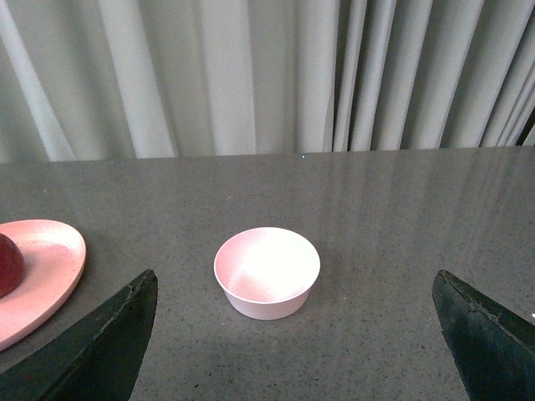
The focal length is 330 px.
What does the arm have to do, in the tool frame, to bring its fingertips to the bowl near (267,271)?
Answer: Left: 0.009 m, down: 0.225 m, forward: 0.260 m
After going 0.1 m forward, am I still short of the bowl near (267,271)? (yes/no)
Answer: Yes
